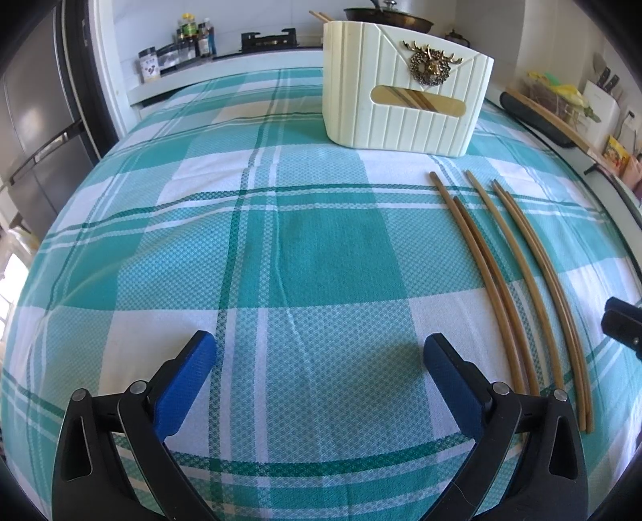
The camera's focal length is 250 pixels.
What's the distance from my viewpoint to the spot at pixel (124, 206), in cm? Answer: approx. 17.3 cm
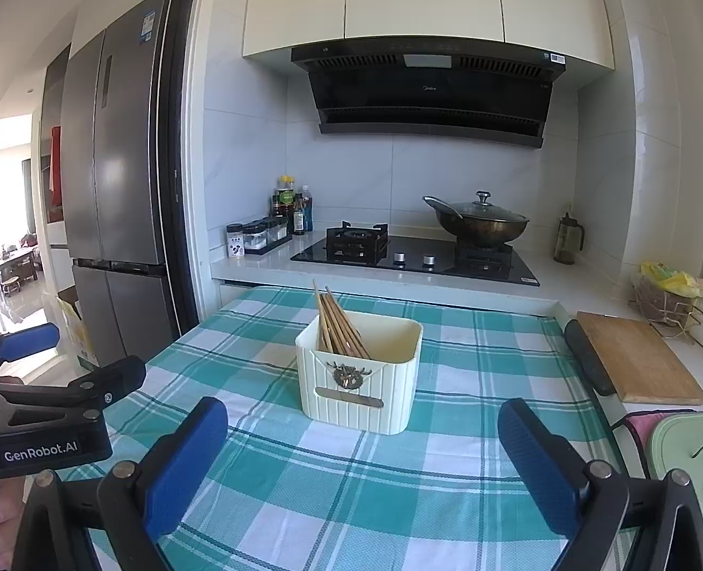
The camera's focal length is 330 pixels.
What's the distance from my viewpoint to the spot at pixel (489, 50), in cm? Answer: approx. 73.9 cm
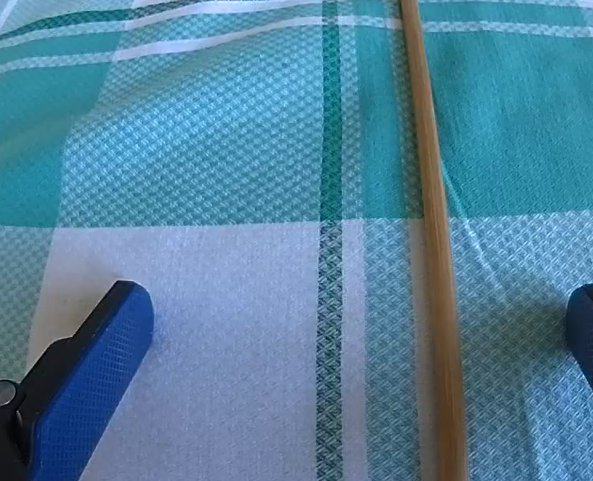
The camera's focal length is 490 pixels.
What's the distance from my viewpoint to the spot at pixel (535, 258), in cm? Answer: approx. 11.3 cm
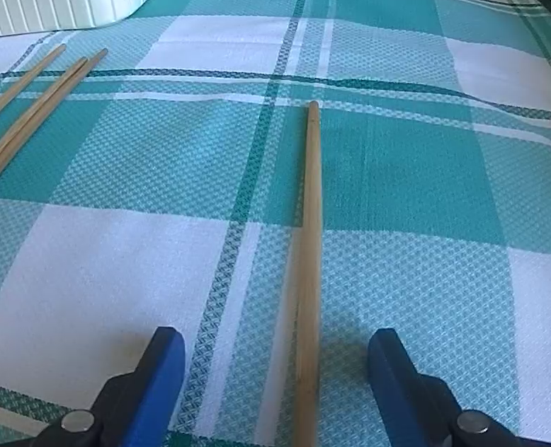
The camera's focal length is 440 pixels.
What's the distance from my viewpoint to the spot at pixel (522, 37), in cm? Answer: approx. 25.7 cm
